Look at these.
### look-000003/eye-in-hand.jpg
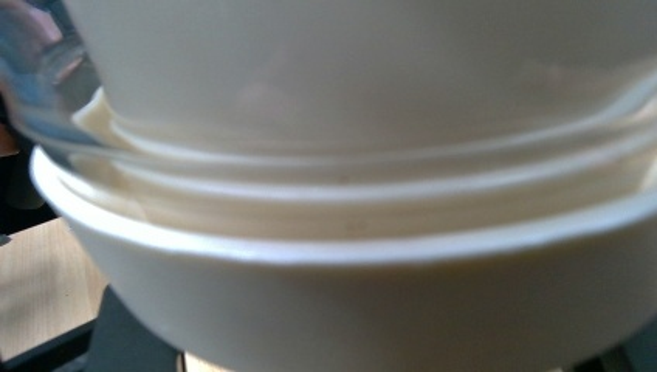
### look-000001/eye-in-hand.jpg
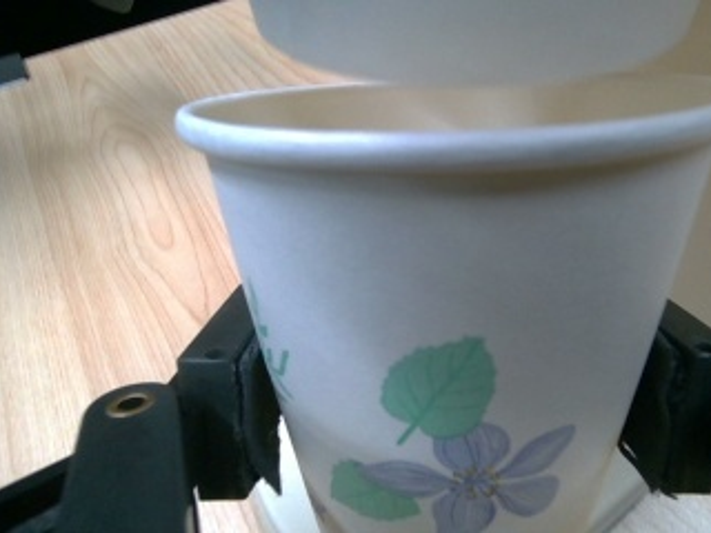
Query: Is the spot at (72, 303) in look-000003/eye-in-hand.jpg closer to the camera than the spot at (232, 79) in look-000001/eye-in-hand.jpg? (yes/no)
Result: Yes
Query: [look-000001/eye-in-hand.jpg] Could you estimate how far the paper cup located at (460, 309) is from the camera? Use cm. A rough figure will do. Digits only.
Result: 5
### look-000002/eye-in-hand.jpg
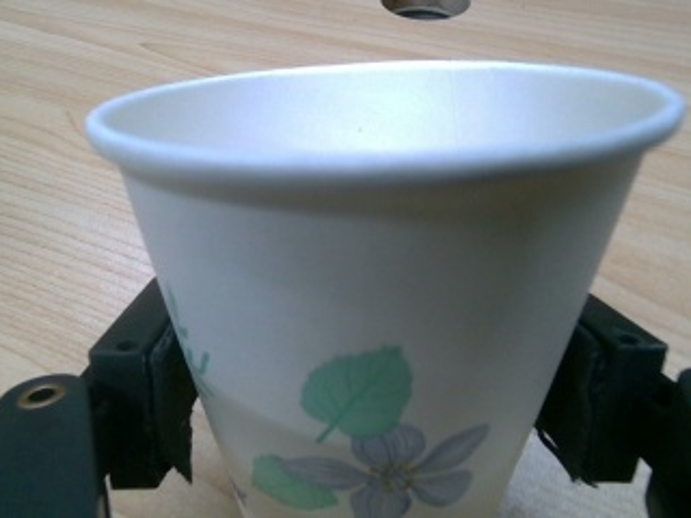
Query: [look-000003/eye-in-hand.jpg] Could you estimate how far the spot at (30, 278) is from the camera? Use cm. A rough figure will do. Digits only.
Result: 29
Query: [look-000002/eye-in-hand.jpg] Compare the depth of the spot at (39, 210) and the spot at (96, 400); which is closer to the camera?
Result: spot at (96, 400)
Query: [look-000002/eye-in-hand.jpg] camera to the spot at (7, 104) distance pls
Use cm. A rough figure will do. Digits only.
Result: 20
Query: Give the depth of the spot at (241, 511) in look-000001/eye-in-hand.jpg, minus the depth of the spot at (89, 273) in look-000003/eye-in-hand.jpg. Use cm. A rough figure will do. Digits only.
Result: -17
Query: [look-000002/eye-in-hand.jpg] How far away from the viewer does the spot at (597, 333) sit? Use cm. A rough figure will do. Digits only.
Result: 7
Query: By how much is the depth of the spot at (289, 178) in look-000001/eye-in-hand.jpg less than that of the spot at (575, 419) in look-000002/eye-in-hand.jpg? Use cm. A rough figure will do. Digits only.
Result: 3
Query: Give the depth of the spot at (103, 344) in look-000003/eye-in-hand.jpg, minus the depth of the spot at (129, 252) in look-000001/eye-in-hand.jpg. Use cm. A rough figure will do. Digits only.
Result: -16
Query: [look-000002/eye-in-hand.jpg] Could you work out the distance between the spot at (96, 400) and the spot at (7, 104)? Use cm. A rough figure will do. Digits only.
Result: 20
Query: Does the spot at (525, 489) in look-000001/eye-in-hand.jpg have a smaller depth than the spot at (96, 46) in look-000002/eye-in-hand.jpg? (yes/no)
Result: Yes
